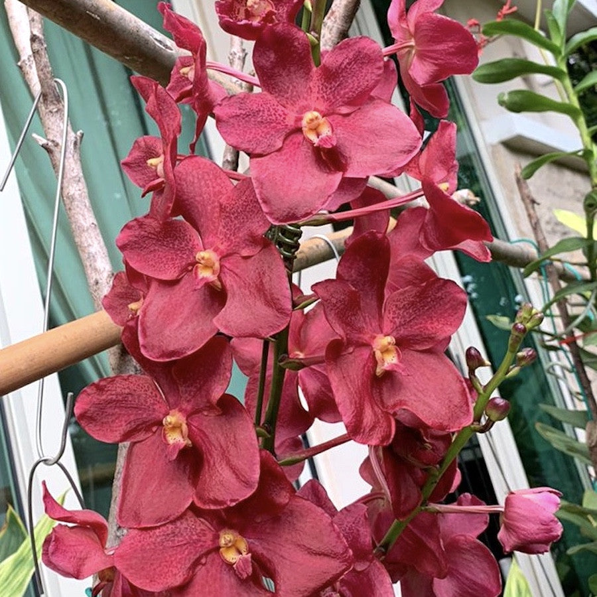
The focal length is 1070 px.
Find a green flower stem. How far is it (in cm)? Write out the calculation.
Position in the image: (452, 448)
Edges: (383, 553), (520, 338)
Apparent size = sqrt((520 - 383)^2 + (553 - 338)^2) = 255 px
Physical size ≈ 10.5 cm
Depth = focal length * physical size / apparent size = 1070 * 10.5 / 255 = 44.1 cm
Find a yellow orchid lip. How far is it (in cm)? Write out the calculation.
Position in the image: (385, 353)
Edges: (380, 377), (387, 335)
Apparent size = sqrt((387 - 380)^2 + (377 - 335)^2) = 43 px
Physical size ≈ 1.6 cm
Depth = focal length * physical size / apparent size = 1070 * 1.6 / 43 = 39.8 cm
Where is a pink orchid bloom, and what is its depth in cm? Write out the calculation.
Position in the image: (392, 347)
Edges: (362, 236), (414, 425)
Apparent size = sqrt((414 - 362)^2 + (425 - 236)^2) = 196 px
Physical size ≈ 7.6 cm
Depth = focal length * physical size / apparent size = 1070 * 7.6 / 196 = 41.5 cm
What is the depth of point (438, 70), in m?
0.461
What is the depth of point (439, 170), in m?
0.442
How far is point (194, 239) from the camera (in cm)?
41.8
